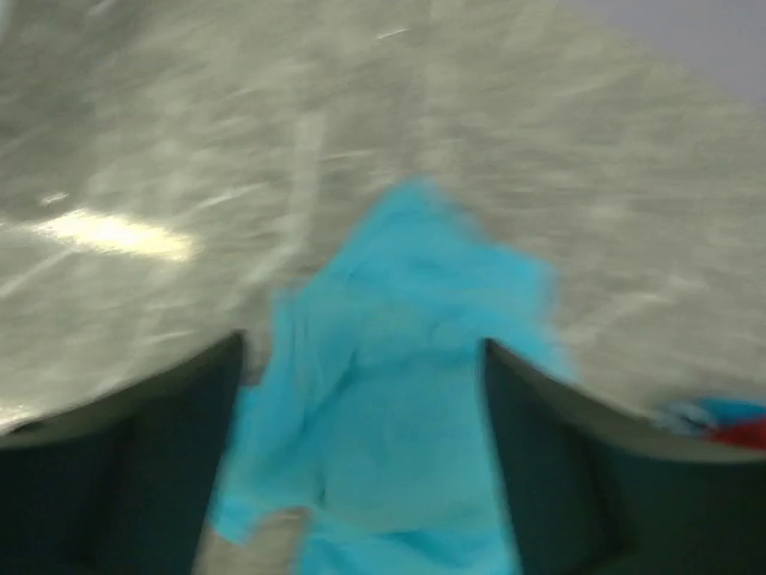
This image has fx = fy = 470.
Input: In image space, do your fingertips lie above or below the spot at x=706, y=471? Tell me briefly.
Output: The fingertips appear above the spot at x=706, y=471 in the shot.
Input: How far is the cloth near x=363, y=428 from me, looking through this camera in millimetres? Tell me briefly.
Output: The cloth near x=363, y=428 appears at a camera distance of 338 mm.
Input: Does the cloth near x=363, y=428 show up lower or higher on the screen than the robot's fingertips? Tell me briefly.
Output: The cloth near x=363, y=428 is lower in the camera image.
